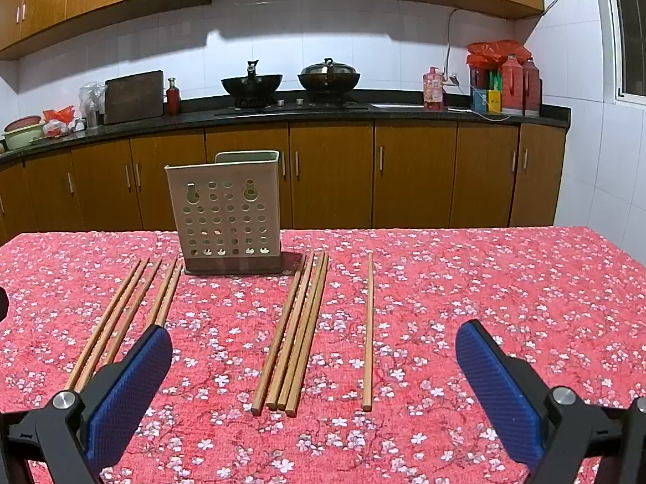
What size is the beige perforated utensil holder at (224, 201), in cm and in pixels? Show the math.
Actual span ≈ 15.5 cm
Edge pixels: (222, 152), (225, 273)
Apparent span = √((225 − 222)² + (273 − 152)²) = 121 px
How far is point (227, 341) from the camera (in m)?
0.303
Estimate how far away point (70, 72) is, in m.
1.717
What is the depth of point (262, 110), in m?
1.514
